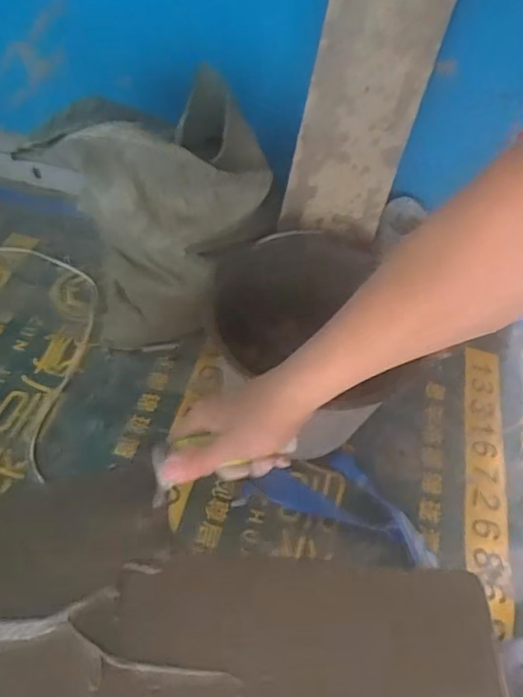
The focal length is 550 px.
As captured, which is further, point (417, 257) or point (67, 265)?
point (67, 265)

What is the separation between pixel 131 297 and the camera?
932 mm

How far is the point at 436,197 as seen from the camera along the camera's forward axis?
1.016 meters

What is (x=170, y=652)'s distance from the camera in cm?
42.0

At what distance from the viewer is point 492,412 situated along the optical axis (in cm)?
104.0

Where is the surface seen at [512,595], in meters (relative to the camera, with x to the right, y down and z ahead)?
(0.359, 0.352, 0.824)

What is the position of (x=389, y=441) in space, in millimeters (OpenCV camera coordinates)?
(217, 157, 960)

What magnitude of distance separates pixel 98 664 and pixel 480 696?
280 mm

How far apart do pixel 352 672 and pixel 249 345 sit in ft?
1.615

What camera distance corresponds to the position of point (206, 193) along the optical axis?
0.777m

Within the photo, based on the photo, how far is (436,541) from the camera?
861mm

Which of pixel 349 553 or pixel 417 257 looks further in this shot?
pixel 349 553

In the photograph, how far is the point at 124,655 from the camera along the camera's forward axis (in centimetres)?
41.4

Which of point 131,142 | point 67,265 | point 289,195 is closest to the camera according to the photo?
point 131,142

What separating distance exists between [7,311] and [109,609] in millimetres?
706

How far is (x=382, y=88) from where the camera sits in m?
0.801

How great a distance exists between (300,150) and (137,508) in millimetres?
623

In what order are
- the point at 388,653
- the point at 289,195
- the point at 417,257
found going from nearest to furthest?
1. the point at 417,257
2. the point at 388,653
3. the point at 289,195

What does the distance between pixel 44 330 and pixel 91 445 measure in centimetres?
24.4

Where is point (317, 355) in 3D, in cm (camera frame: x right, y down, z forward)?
(4.1, 0.5, 40.7)

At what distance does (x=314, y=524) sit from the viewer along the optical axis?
84.8 centimetres

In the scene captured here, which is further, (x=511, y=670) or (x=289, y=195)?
(x=289, y=195)

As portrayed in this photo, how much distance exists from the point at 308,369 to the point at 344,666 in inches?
8.89
